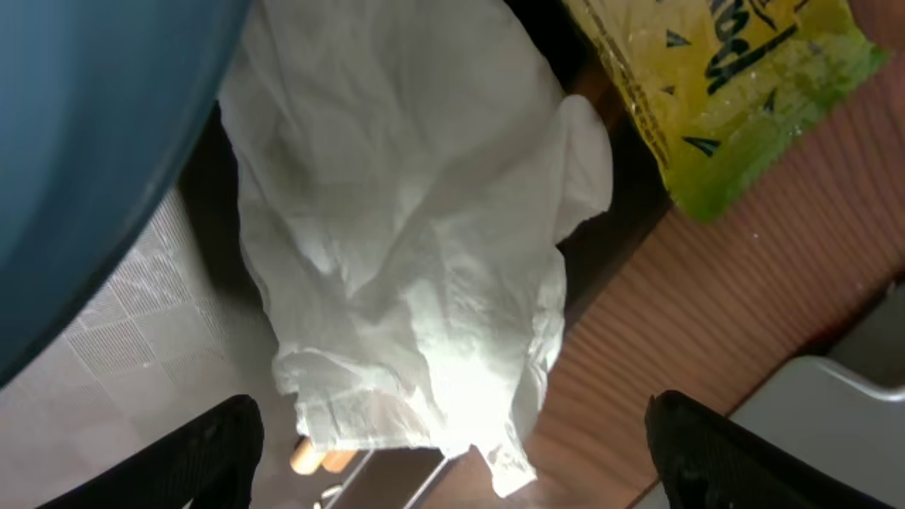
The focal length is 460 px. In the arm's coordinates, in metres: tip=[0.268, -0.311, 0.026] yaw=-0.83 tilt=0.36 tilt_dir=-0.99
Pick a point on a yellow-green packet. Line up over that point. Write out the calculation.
Yellow-green packet: at (721, 85)
Where the gripper would land: (447, 409)
Gap right in the image ~ 0.064 m
Gap up in the image ~ 0.061 m
Image right, in the arm's axes = (cos(yaw), sin(yaw)) = (cos(-0.83), sin(-0.83)) = (0.675, -0.738)
Image up, in the arm's axes = (-sin(yaw), cos(yaw)) = (0.738, 0.675)
Move = gap right * image right + gap up * image up = 0.064 * (0.675, -0.738) + 0.061 * (0.738, 0.675) = (0.088, -0.006) m
Goal = tip + move = (0.268, -0.311) + (0.088, -0.006) = (0.356, -0.317) m
Length of the move = sqrt(0.088**2 + (-0.006)**2) = 0.088 m
Already lined up (within 0.02 m)? 0.088 >= 0.02, so no
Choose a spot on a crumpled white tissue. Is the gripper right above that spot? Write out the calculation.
Crumpled white tissue: at (410, 255)
Where the gripper would land: (447, 409)
Gap right in the image ~ -0.004 m
Gap up in the image ~ 0.034 m
Image right, in the arm's axes = (cos(yaw), sin(yaw)) = (cos(-0.83), sin(-0.83)) = (0.675, -0.738)
Image up, in the arm's axes = (-sin(yaw), cos(yaw)) = (0.738, 0.675)
Move = gap right * image right + gap up * image up = -0.004 * (0.675, -0.738) + 0.034 * (0.738, 0.675) = (0.022, 0.026) m
Goal = tip + move = (0.268, -0.311) + (0.022, 0.026) = (0.290, -0.285) m
Length of the move = sqrt(0.022**2 + 0.026**2) = 0.034 m
Lined up (within 0.02 m)? 0.034 >= 0.02, so no
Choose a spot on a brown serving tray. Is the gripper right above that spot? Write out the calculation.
Brown serving tray: at (738, 294)
Where the gripper would land: (447, 409)
Gap right in the image ~ 0.121 m
Gap up in the image ~ -0.016 m (measured parallel to the ground, though from here the point appears above the landing spot)
Image right, in the arm's axes = (cos(yaw), sin(yaw)) = (cos(-0.83), sin(-0.83)) = (0.675, -0.738)
Image up, in the arm's axes = (-sin(yaw), cos(yaw)) = (0.738, 0.675)
Move = gap right * image right + gap up * image up = 0.121 * (0.675, -0.738) + (-0.016) * (0.738, 0.675) = (0.070, -0.100) m
Goal = tip + move = (0.268, -0.311) + (0.070, -0.100) = (0.338, -0.411) m
Length of the move = sqrt(0.070**2 + (-0.100)**2) = 0.122 m
Lined up (within 0.02 m)? 0.122 >= 0.02, so no
